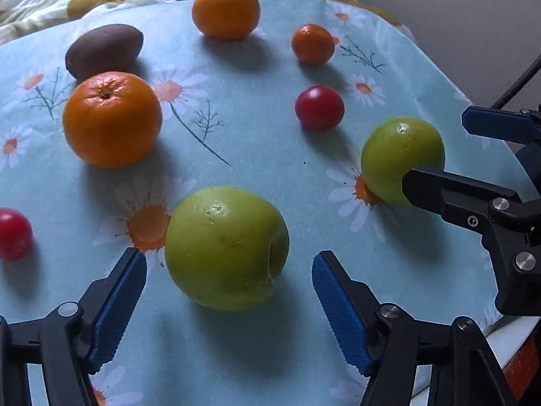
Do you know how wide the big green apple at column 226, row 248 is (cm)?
4.8 centimetres
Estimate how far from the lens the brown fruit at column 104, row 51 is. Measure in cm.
18.0 centimetres
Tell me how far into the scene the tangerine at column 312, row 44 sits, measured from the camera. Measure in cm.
20.6 centimetres
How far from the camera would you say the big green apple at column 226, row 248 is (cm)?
9.7 centimetres
